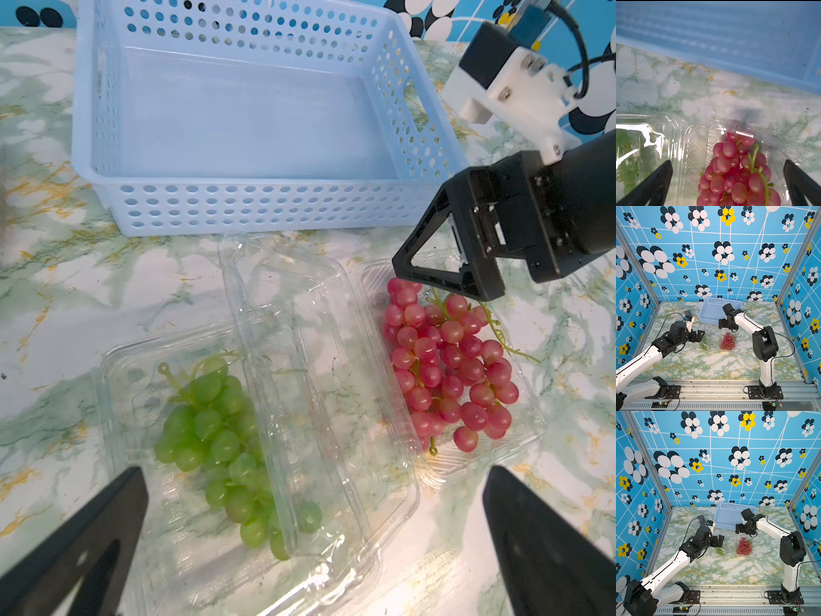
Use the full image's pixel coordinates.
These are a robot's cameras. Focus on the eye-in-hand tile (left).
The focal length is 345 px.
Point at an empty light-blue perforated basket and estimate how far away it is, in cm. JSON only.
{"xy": [268, 214], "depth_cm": 32.0}
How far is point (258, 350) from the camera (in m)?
0.299
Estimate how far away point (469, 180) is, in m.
0.180
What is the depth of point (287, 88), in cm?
43.8
